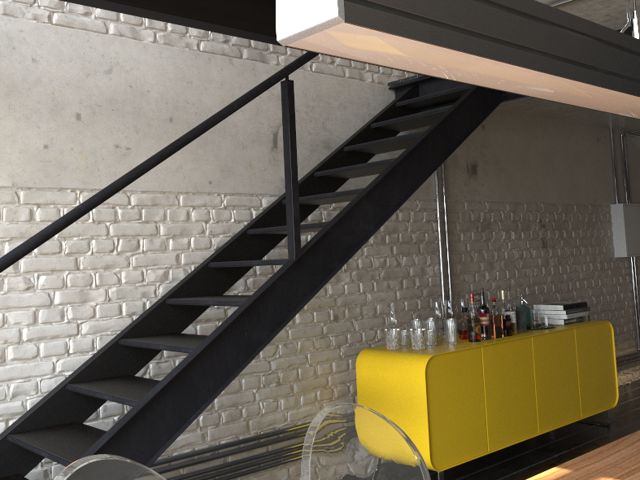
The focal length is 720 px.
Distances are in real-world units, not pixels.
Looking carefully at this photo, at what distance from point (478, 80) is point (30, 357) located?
2.71m

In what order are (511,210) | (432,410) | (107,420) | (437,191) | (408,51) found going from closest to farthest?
(408,51)
(107,420)
(432,410)
(437,191)
(511,210)

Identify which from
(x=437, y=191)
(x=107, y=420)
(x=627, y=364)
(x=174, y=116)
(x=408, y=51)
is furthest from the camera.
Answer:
(x=627, y=364)

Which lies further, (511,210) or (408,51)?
(511,210)

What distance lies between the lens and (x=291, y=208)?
310cm

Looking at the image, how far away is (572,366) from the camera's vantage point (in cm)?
507

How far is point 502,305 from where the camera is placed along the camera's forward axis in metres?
4.77

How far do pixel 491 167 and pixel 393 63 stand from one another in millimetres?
4796

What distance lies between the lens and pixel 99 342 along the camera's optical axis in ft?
11.4

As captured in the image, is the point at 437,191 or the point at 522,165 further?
the point at 522,165

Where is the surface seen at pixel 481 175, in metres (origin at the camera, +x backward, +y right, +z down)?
(-5.58, 1.26, -0.51)

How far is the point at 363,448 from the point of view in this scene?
1.94 meters

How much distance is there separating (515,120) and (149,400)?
14.1ft

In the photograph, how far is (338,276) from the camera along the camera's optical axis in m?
4.53

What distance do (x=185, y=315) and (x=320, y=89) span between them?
1.76 m

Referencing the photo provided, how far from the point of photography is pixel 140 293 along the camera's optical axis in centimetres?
363

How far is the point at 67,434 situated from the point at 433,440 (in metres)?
2.01

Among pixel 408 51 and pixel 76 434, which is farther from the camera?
pixel 76 434

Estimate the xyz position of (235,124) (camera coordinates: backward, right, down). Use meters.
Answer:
(-4.06, -0.48, -0.66)

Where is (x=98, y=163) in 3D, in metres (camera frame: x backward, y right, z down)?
(-3.51, -1.08, -0.37)

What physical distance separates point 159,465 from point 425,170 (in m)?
2.00

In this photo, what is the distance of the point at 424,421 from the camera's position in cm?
403

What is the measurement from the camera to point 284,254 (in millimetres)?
4252
